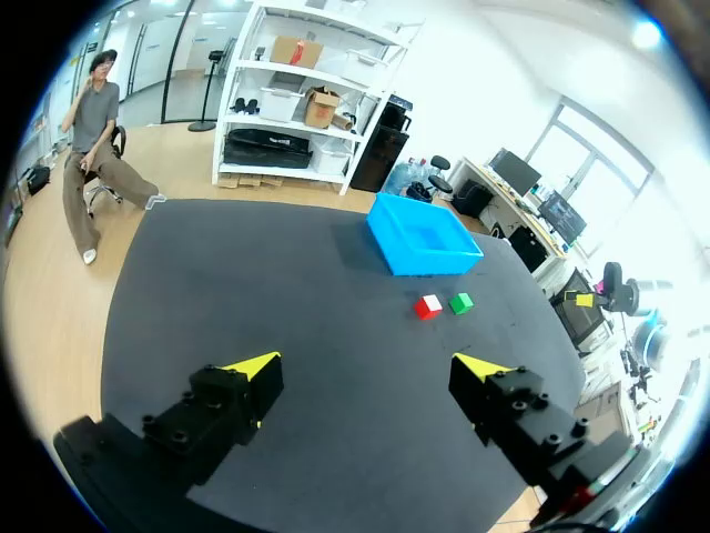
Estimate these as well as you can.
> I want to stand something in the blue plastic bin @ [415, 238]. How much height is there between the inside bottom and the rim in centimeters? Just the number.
6.5
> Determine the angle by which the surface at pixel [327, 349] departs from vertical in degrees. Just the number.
90
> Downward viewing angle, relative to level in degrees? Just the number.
41
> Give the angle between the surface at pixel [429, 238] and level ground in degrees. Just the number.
3
